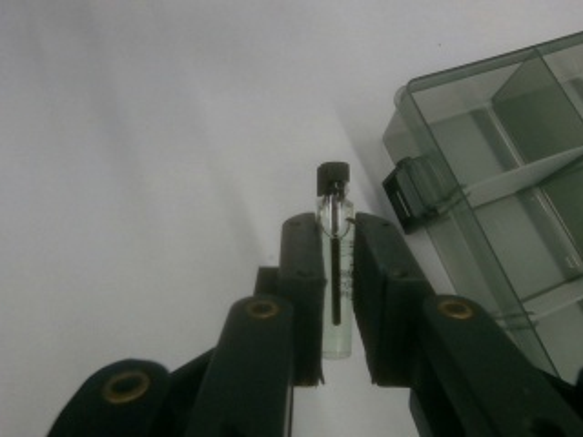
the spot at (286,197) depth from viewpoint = 7.0 inches.
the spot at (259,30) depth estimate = 8.1 inches.
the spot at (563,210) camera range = 7.0 inches.
